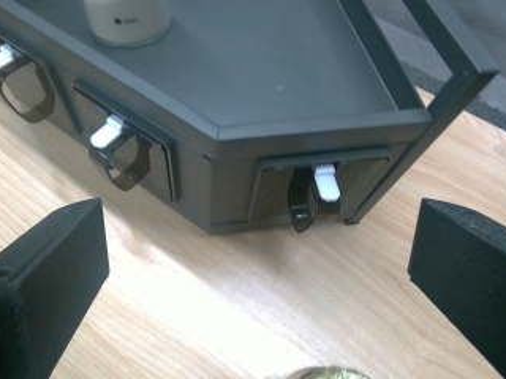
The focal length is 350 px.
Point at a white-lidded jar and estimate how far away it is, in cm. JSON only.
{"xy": [130, 22], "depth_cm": 20.2}
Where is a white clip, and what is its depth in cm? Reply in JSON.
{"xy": [109, 131], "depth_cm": 20.3}
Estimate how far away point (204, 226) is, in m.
0.264
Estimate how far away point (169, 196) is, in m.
0.244
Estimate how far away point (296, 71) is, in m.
0.218
